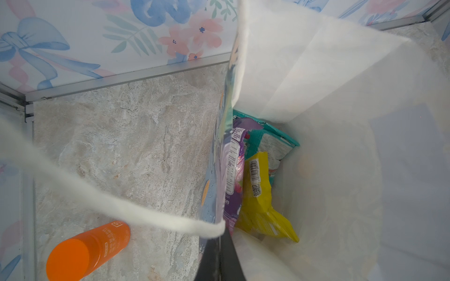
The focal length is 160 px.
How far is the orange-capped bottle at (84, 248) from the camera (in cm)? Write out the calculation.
Real span ≈ 5.2 cm
Edge pixels: (76, 235), (98, 267)
Span in the image = √((98 − 76)² + (267 − 235)²) = 39 px
Depth = focal length × real span / span in the image = 160 × 5.2 / 39 = 21.3 cm
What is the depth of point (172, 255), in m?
0.301
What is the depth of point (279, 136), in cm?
25.8
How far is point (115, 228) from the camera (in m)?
0.270
